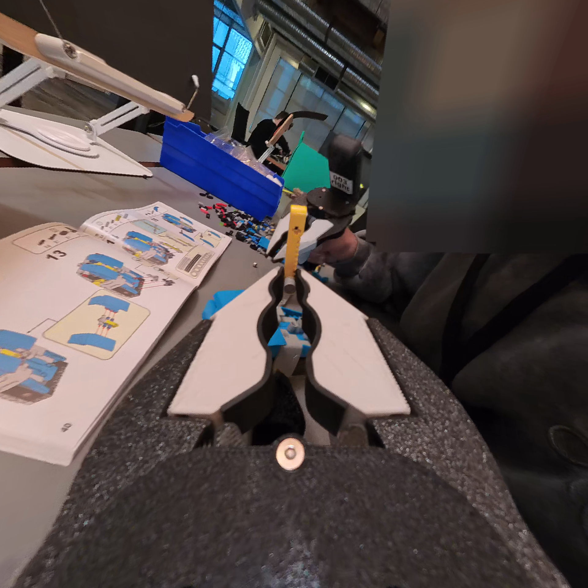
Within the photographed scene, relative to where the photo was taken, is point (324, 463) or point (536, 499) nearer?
point (324, 463)

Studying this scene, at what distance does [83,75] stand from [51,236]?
0.22 m

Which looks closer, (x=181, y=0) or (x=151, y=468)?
(x=151, y=468)

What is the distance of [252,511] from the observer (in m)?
0.04

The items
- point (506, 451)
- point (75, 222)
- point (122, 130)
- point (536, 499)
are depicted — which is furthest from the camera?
point (122, 130)

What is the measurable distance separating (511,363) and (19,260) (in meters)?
0.45

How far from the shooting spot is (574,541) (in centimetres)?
17.2

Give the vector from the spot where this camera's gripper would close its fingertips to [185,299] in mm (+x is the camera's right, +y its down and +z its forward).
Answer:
(-103, 20, 80)

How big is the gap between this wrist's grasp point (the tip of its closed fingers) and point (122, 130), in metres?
0.77

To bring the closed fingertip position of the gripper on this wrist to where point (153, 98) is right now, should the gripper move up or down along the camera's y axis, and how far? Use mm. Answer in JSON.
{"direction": "up", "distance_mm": 275}

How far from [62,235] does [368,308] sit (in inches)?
17.99

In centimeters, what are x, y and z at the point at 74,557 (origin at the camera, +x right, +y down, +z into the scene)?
(-3.4, 4.1, 3.9)

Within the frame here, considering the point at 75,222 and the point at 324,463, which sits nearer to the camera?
the point at 324,463

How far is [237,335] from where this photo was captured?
87 millimetres

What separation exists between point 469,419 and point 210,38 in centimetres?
70.3

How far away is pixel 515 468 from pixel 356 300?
33.0 centimetres

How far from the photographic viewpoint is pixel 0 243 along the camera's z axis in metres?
0.18

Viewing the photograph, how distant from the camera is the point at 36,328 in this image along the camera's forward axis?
153 millimetres

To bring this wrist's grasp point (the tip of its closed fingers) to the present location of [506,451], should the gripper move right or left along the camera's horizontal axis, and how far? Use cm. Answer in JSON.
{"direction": "right", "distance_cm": 20.4}

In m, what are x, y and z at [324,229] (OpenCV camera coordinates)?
(0.042, -0.090, 0.343)

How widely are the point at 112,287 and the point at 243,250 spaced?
0.26 meters

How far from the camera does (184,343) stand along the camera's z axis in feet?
0.28

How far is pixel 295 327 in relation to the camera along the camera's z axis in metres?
0.23

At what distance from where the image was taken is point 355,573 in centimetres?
3.8

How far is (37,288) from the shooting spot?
0.17 metres

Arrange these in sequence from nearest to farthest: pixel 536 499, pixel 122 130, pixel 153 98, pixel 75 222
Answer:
pixel 536 499 < pixel 75 222 < pixel 153 98 < pixel 122 130

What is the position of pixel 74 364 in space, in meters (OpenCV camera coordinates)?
(-0.134, 0.043, 0.150)
